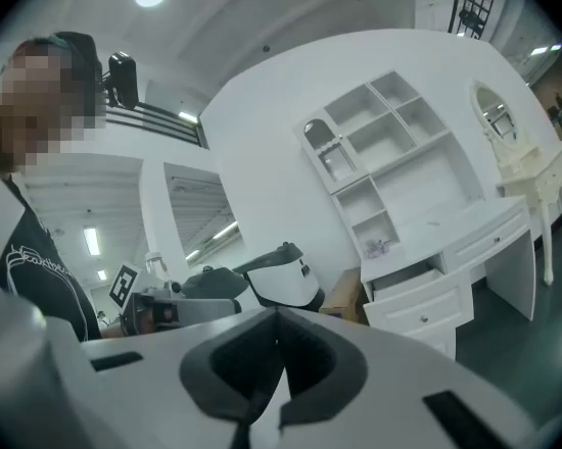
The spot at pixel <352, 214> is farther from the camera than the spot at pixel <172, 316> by 1.077 metres.
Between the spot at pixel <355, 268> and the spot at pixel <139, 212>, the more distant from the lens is the spot at pixel <139, 212>.
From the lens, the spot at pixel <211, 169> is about 1.927 metres away.
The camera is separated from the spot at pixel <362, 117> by 1.120 metres.
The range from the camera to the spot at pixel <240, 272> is 0.982 metres.
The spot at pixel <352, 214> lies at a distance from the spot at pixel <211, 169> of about 1.806 metres.
